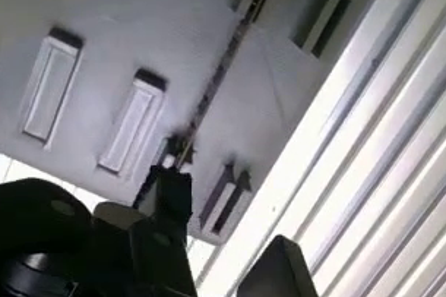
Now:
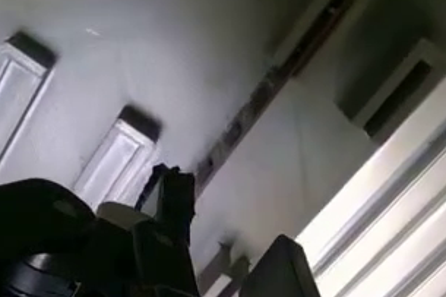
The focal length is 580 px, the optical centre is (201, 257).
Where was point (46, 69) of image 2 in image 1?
[78, 50]
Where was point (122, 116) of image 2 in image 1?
[137, 76]
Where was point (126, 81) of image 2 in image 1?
[136, 51]
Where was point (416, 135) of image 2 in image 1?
[357, 55]
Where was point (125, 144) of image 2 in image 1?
[142, 96]
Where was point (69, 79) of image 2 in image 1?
[95, 56]
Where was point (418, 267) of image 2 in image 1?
[381, 159]
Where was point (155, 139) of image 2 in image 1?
[164, 90]
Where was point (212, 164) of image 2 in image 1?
[207, 99]
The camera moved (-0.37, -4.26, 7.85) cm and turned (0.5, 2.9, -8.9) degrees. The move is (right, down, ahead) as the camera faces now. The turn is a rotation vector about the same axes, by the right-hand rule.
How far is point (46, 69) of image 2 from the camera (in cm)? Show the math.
Match in image 1: (78, 50)
Lens distortion: small
With the camera's turn undone = (78, 50) rotated by (-0.5, -2.9, 8.9) degrees = (81, 35)
Parallax in x = 81 - 46 = 35 px
Pixels from centre = 81 - 201 = -120 px
Depth = (focal length * move right - pixels from centre * move ahead) / parallax = (580 * (-0.37) - (-120) * 7.85) / 35 = (-214.6 - (-942)) / 35 = 727.4 / 35 = 20.8 cm
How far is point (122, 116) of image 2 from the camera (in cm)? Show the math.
Match in image 1: (137, 76)
Lens distortion: small
With the camera's turn undone = (137, 76) rotated by (-0.5, -2.9, 8.9) degrees = (136, 71)
Parallax in y = 71 - 116 = -45 px
Pixels from centre = 71 - 257 = -186 px
Depth = (focal length * move down - pixels from centre * move ahead) / parallax = (580 * (-4.26) - (-186) * 7.85) / (-45) = (-2470.8 - (-1460.1)) / (-45) = -1010.7 / (-45) = 22.5 cm
